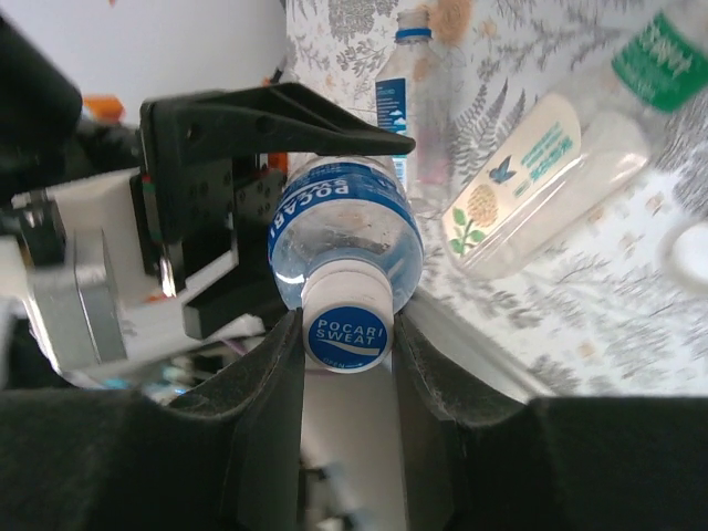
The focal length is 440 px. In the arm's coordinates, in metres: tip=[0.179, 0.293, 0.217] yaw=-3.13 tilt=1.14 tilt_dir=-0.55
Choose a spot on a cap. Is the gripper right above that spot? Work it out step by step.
Cap: pixel (346, 332)
Going straight down, the gripper lands at: (676, 237)
Error right in the picture ~ 0.023 m, after correcting for the viewing angle (in raw pixels, the point is left of the landing spot)
Error up in the picture ~ 0.011 m, after correcting for the viewing angle (in raw pixels, the point is below the landing spot)
Picture right, in the arm's axes = (cos(yaw), sin(yaw)) = (cos(-3.13), sin(-3.13)) = (-1.000, -0.012)
Picture up, in the arm's axes = (-sin(yaw), cos(yaw)) = (0.012, -1.000)
Move = error right * picture right + error up * picture up = 0.023 * (-1.000, -0.012) + 0.011 * (0.012, -1.000) = (-0.023, -0.011) m
New position = tip + move = (0.179, 0.293) + (-0.023, -0.011) = (0.156, 0.282) m
Distance to move = sqrt((-0.023)**2 + (-0.011)**2) = 0.025 m
Lined up (within 0.02 m)? 0.025 >= 0.02, so no
